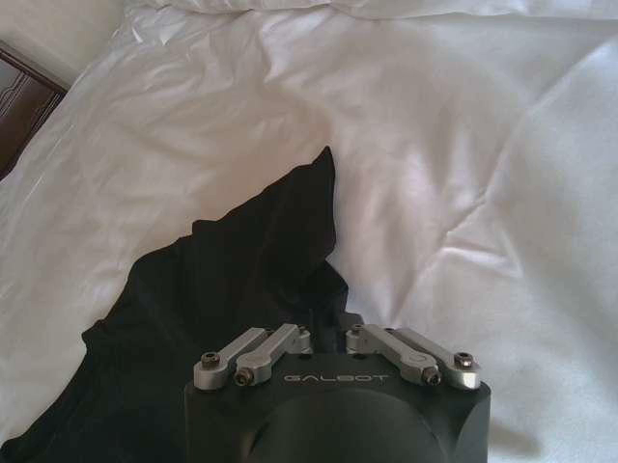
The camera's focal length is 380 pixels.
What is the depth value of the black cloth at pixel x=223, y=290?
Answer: 313 mm
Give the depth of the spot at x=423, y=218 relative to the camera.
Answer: 219 mm
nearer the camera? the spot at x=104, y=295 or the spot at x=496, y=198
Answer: the spot at x=496, y=198
